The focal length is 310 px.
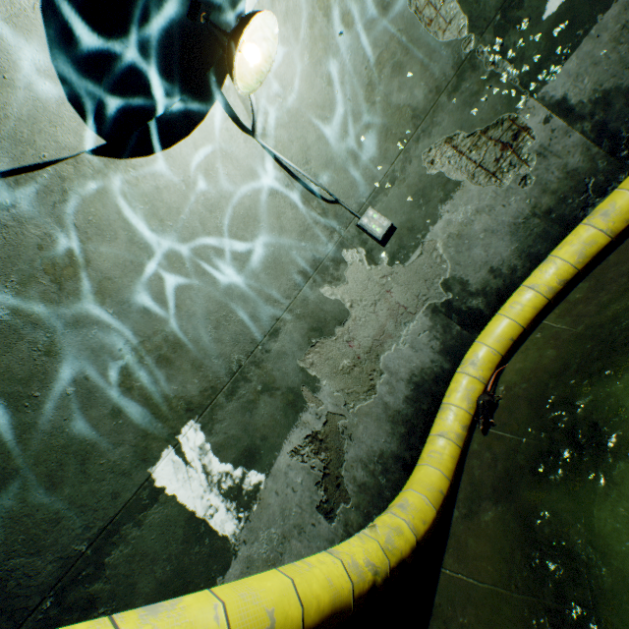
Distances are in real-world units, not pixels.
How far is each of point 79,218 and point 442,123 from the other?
13.8ft

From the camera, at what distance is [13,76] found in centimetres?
149

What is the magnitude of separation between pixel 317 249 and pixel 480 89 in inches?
110

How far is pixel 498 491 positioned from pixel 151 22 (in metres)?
4.89

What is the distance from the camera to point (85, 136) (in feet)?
6.48

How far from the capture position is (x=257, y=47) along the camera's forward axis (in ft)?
6.76

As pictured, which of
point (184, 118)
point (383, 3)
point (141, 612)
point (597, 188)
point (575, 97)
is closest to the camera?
point (141, 612)

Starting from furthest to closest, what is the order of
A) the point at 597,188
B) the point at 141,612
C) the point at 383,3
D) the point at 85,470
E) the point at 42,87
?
1. the point at 597,188
2. the point at 383,3
3. the point at 85,470
4. the point at 42,87
5. the point at 141,612

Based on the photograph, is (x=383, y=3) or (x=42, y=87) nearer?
(x=42, y=87)

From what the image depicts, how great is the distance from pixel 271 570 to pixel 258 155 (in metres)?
3.72

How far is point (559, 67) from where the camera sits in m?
2.11

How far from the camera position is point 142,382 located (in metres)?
2.85

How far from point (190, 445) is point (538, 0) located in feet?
19.7

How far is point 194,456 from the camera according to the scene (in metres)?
2.94

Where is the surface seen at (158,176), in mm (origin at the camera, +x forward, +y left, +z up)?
(2746, 1360, 1206)

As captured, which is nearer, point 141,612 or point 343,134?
point 141,612

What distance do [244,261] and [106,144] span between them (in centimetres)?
176

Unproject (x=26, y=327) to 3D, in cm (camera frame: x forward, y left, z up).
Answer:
(214, 196, -9)

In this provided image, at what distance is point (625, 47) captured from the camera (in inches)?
138

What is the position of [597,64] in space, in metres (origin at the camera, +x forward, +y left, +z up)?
(3.61, -3.25, 2.87)

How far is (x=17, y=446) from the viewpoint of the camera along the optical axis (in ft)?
6.77

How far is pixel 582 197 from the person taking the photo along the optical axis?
160 inches

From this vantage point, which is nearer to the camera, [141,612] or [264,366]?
[141,612]
